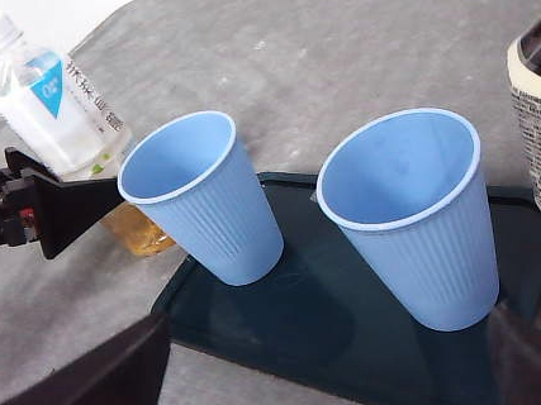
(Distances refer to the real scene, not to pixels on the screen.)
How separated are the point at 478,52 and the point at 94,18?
2.398 feet

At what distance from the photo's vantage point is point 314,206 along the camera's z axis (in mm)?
436

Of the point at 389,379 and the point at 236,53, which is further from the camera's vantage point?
the point at 236,53

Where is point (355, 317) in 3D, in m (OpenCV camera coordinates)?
(0.052, 0.071, 0.351)

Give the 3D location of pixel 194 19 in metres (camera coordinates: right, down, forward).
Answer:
(-0.106, -0.257, 0.812)

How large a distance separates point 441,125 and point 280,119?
0.899 feet

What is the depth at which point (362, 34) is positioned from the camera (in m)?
0.586

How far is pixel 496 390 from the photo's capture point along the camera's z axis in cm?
28.2

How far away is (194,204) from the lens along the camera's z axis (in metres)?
0.346

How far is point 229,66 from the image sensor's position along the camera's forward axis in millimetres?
666

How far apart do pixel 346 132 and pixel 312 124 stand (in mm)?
41

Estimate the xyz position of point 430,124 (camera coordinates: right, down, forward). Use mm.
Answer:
(83, -41, 291)

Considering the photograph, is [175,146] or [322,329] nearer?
[322,329]

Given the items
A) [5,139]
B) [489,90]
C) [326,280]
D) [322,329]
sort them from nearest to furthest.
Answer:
1. [322,329]
2. [326,280]
3. [489,90]
4. [5,139]

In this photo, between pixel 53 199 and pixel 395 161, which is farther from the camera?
pixel 53 199

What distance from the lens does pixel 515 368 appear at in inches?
4.06

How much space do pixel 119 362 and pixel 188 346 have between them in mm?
307

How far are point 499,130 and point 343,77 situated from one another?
0.184 metres

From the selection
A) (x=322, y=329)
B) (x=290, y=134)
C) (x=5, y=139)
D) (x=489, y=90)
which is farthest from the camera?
(x=5, y=139)

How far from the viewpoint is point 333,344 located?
0.344 metres

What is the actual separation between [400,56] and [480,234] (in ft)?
0.993

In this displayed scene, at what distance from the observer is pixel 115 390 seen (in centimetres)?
10.0

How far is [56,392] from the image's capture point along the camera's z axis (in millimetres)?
91
